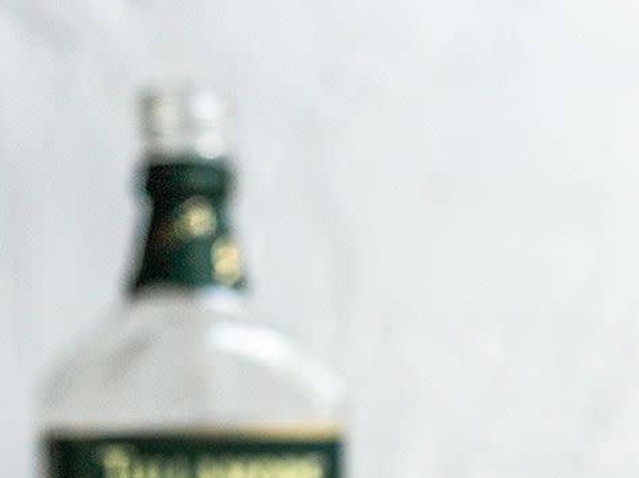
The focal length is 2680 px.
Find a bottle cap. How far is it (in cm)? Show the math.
Location: (184, 123)
Edges: (139, 116), (230, 127)
Apparent size = √((230 - 139)² + (127 - 116)²) = 92 px
Real size ≈ 3.0 cm
Distance from the camera = focal length × real size / apparent size = 2680 × 3.0 / 92 = 87.4 cm
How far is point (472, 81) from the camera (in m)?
1.049
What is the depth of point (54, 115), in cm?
102.4
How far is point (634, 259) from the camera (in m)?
1.077
